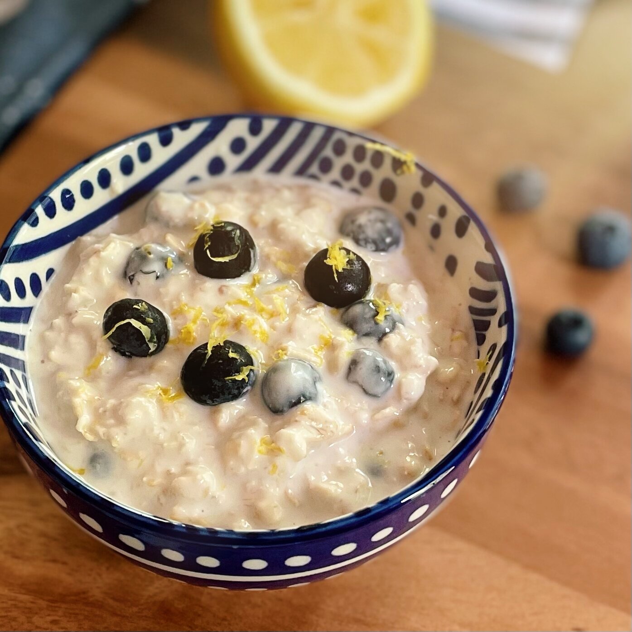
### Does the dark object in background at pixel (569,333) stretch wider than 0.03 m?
no

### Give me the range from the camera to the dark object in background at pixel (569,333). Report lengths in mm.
342 mm

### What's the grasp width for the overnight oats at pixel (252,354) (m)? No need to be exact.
0.10 m

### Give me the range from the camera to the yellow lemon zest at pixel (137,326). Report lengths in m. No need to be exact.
0.27 m

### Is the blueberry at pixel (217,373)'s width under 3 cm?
yes

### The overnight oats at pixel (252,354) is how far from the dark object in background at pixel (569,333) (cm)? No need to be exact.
11 cm

